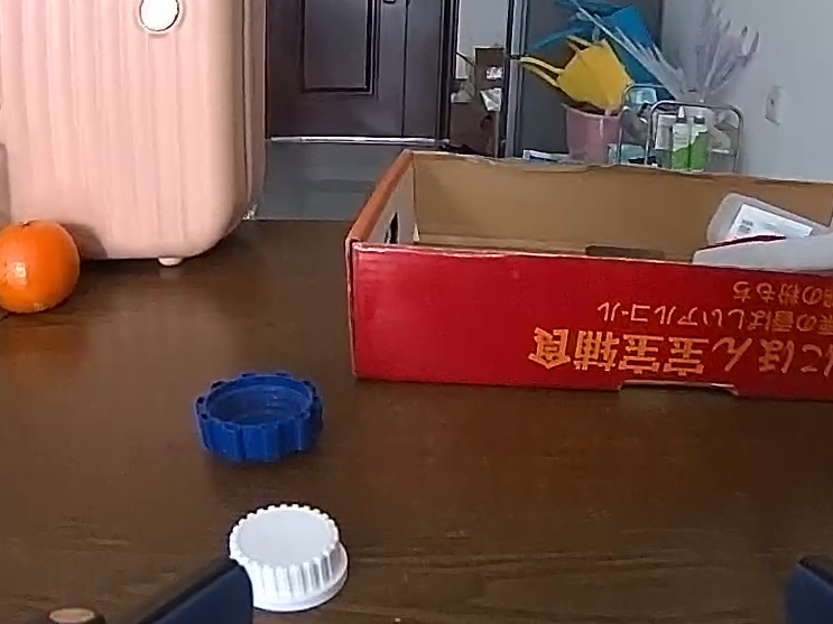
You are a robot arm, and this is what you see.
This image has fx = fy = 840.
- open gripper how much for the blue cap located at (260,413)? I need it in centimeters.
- 5.2 centimeters.
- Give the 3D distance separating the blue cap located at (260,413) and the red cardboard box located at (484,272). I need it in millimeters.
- 116 millimeters.
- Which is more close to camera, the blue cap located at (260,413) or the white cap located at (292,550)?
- The white cap.
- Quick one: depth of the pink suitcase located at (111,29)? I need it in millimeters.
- 445 millimeters.
